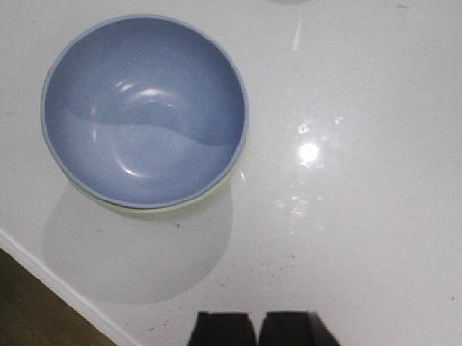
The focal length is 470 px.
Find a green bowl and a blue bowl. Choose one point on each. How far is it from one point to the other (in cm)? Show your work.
Green bowl: at (195, 200), depth ≈ 31.3 cm
Blue bowl: at (145, 109), depth ≈ 37.3 cm
Offset across the image ≈ 8.7 cm
Depth offset = 37.3 - 31.3 = 6.0 cm
Straight-line distance = √(offset across the image² + depth offset²) = √(8.7² + 6.0²) = 10.6 cm
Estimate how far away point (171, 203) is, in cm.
30.6
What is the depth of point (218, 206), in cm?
37.1
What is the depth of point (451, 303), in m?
0.345
